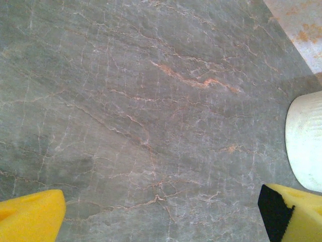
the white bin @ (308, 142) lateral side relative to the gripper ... right
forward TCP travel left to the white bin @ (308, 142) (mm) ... 254
